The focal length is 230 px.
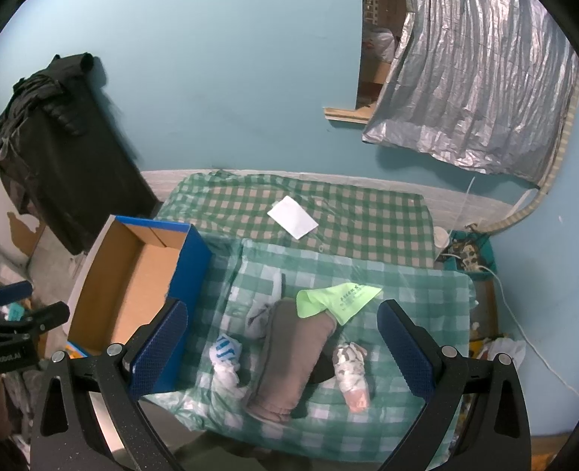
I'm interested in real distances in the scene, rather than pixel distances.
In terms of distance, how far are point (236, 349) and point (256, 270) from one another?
0.165 meters

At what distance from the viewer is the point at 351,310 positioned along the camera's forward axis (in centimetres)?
38.6

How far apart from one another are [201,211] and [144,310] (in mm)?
641

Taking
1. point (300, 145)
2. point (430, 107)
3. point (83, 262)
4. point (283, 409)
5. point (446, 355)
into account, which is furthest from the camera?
point (83, 262)

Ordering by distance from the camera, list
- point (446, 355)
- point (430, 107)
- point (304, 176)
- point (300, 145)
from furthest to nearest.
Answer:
point (304, 176), point (300, 145), point (430, 107), point (446, 355)

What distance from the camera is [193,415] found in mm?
297

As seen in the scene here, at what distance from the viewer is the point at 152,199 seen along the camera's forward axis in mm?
1260

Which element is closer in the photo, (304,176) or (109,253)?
(109,253)

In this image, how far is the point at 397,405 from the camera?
0.295 m

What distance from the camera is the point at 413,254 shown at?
31.80 inches

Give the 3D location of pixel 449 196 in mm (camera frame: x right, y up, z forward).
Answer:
(769, 189, 911)

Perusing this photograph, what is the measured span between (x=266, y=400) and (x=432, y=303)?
0.358 meters

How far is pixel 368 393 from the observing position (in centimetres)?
28.7

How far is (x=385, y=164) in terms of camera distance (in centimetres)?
86.5

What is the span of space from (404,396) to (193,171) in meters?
1.199

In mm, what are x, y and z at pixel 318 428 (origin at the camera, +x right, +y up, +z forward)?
(53, -324, 289)

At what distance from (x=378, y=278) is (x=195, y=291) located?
36.3 centimetres

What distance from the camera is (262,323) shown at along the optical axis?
14.21 inches

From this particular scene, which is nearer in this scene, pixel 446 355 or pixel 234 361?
pixel 446 355

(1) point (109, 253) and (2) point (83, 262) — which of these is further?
(2) point (83, 262)

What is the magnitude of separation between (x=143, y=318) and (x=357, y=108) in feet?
2.864

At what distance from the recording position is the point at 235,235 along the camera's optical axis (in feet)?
3.017

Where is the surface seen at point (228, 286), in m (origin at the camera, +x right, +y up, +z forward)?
(-0.119, -0.099, 0.437)
